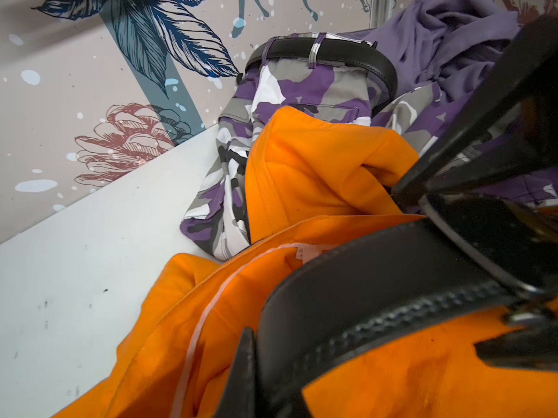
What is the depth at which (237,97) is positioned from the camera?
49.2 cm

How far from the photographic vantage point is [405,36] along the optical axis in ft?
1.38

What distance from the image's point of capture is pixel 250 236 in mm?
251

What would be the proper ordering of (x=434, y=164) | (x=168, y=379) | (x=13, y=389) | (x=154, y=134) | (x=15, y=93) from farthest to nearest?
(x=154, y=134) → (x=15, y=93) → (x=13, y=389) → (x=168, y=379) → (x=434, y=164)

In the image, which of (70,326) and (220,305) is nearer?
(220,305)

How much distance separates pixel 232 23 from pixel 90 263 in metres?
0.53

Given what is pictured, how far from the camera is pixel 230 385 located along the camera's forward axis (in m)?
0.07

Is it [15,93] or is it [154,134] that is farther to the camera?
[154,134]

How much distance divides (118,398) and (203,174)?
34.6cm

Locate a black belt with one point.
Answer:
[379, 289]

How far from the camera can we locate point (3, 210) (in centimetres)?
43.1

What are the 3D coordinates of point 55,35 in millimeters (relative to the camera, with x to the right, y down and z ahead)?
(-378, -275, 360)

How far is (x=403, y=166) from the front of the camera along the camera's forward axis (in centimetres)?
25.9

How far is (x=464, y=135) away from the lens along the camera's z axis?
10.8 cm

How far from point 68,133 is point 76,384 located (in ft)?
1.39

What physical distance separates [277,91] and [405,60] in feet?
0.71

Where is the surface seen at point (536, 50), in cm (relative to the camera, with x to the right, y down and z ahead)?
(9.3, -5.4, 9.3)

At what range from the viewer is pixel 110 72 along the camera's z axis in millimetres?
425
